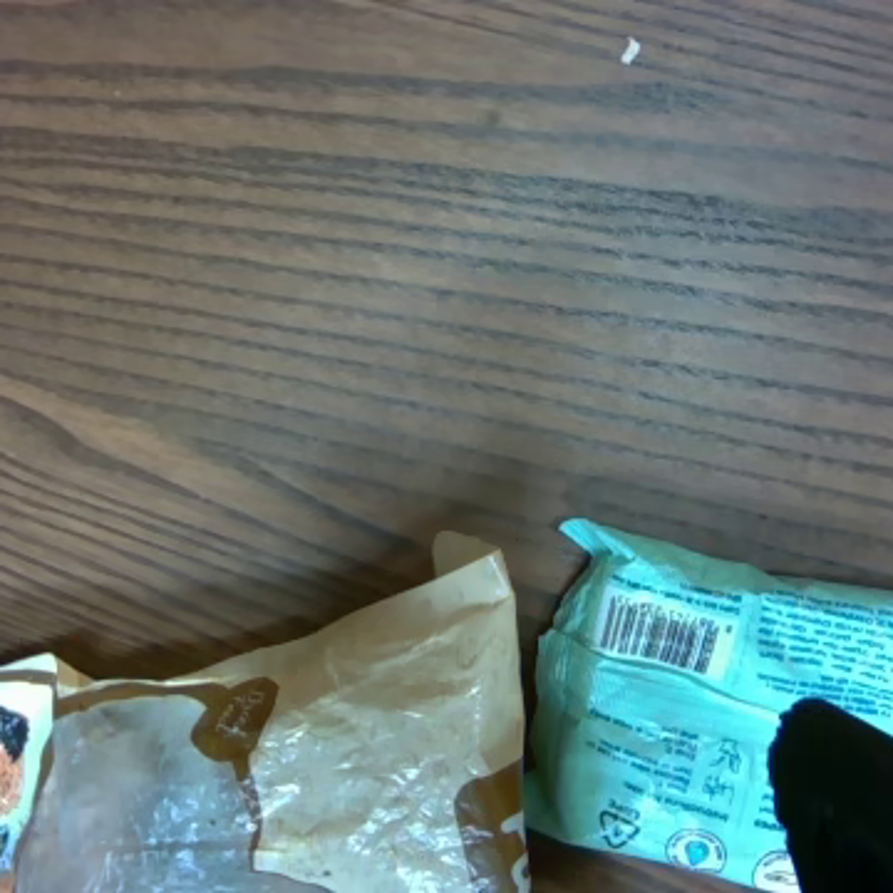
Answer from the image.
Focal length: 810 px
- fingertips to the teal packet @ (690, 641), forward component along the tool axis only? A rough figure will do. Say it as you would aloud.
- Seven centimetres
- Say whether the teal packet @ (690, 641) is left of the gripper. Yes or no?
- No
